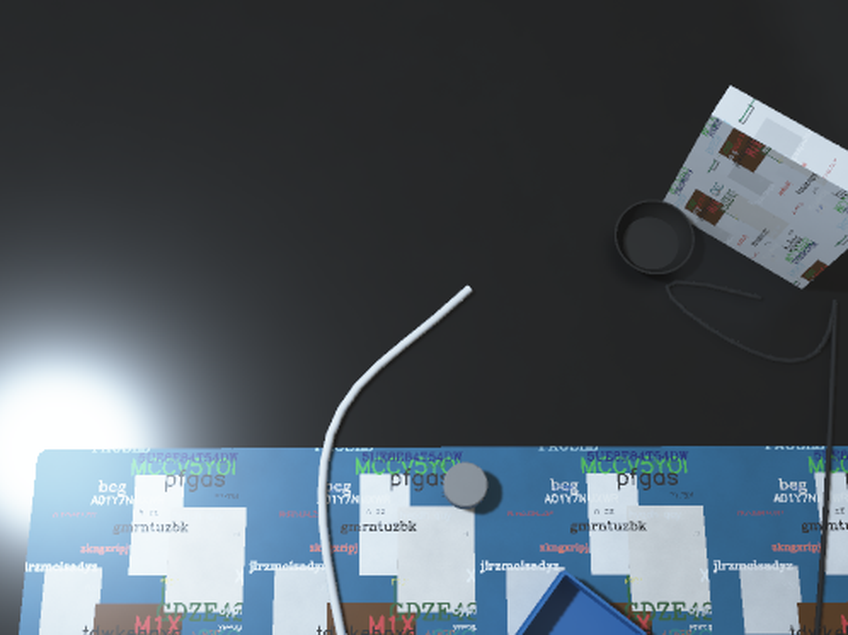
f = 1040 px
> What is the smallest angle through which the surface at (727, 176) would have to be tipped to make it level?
about 90 degrees
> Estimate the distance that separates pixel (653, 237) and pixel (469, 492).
about 25.3 cm
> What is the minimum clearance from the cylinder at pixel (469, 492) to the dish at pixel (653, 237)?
about 19.7 cm
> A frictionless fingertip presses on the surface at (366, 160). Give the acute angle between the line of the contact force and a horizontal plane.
about 90 degrees
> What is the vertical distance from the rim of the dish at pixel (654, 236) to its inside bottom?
about 1.4 cm
